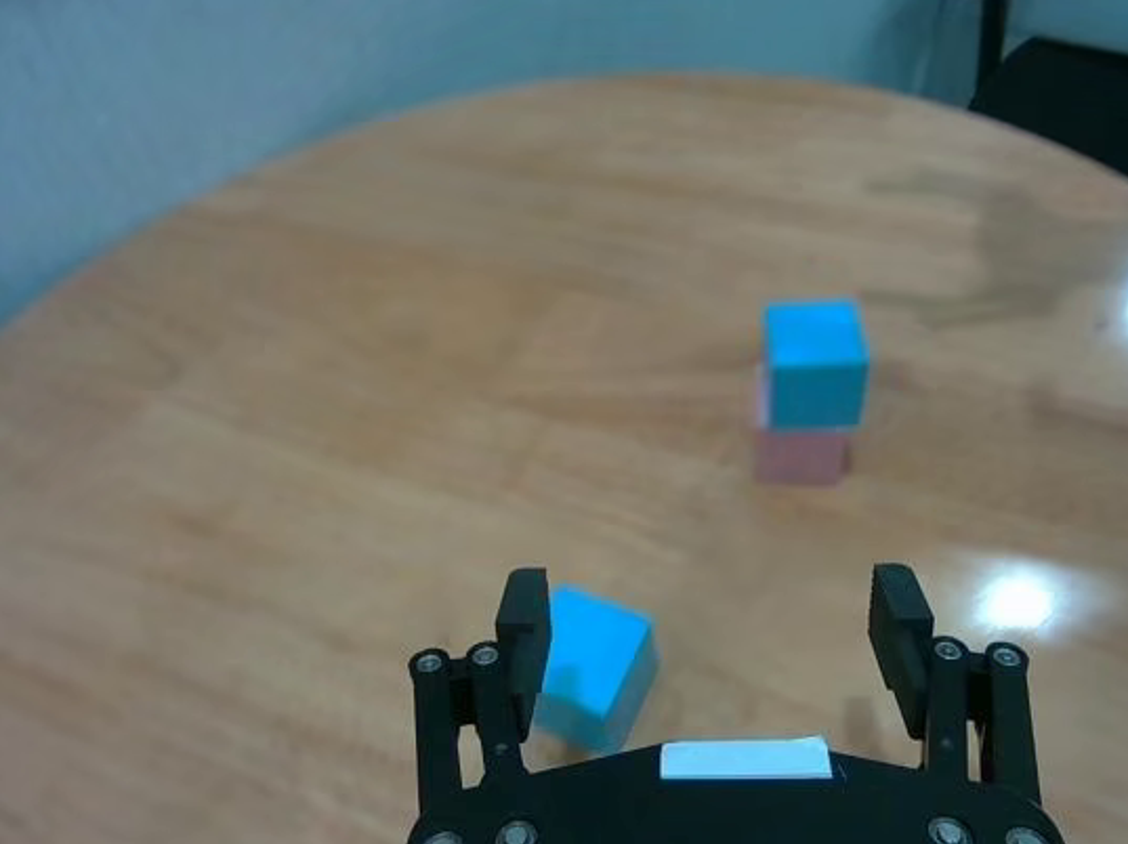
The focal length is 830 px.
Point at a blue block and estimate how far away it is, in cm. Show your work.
Position in the image: (606, 660)
Edges: (563, 737), (615, 604)
Apparent size = √((615 - 563)² + (737 - 604)²) = 143 px
Actual size ≈ 3.9 cm
Depth = focal length · actual size / apparent size = 830 · 3.9 / 143 = 22.6 cm
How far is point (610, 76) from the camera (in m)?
0.531
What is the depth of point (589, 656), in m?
0.219
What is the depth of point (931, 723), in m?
0.130
